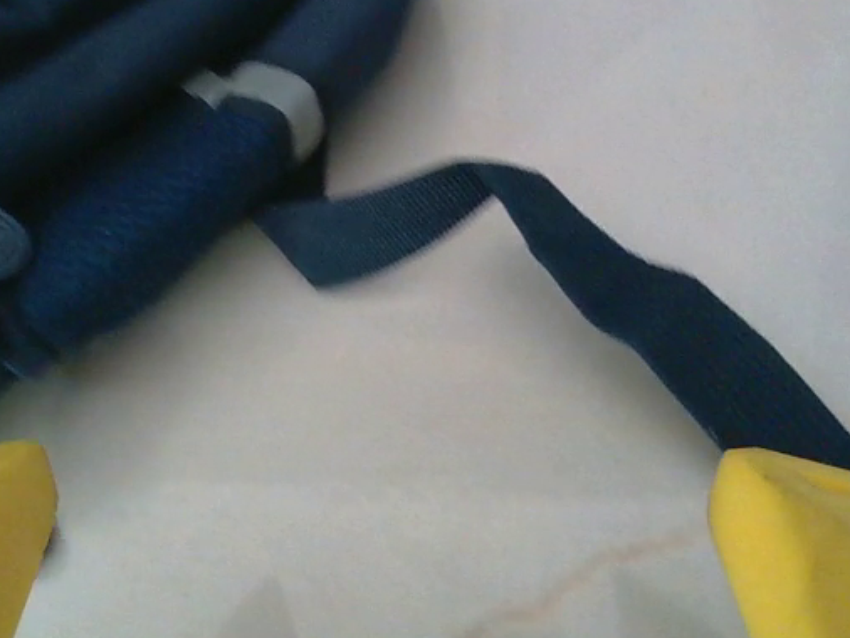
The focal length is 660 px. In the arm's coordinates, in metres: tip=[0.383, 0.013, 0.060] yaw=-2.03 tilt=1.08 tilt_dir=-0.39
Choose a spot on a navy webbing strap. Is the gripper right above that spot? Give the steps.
Navy webbing strap: pixel (593, 286)
Going straight down, the gripper lands at: (410, 545)
Gap right in the image ≈ 0.041 m
Gap up in the image ≈ 0.046 m
Image right, in the arm's axes = (cos(yaw), sin(yaw)) = (cos(-2.03), sin(-2.03)) = (-0.443, -0.896)
Image up, in the arm's axes = (-sin(yaw), cos(yaw)) = (0.896, -0.443)
Move = gap right · image right + gap up · image up = 0.041 · (-0.443, -0.896) + 0.046 · (0.896, -0.443) = (0.023, -0.057) m
Target = tip + move = (0.383, 0.013) + (0.023, -0.057) = (0.406, -0.044) m
Distance to move = √(0.023² + (-0.057)²) = 0.061 m
Lined up (within 0.02 m)? 0.061 ≥ 0.02, so no
